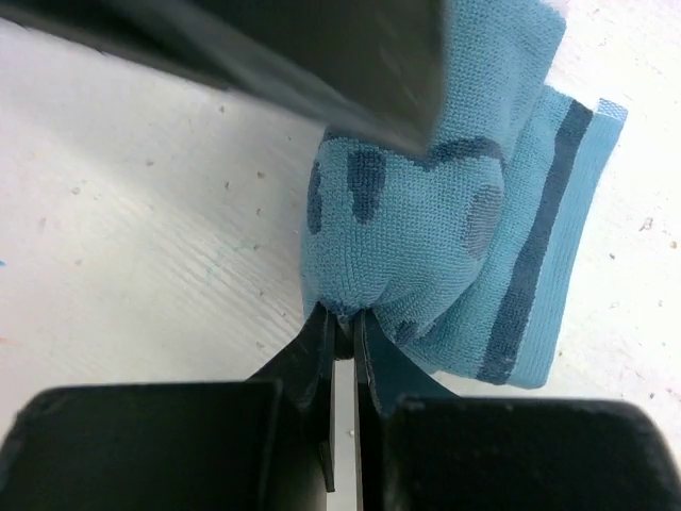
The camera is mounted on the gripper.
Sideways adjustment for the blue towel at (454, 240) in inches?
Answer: 1.3 inches right
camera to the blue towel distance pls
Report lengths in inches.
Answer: ~5.0 inches
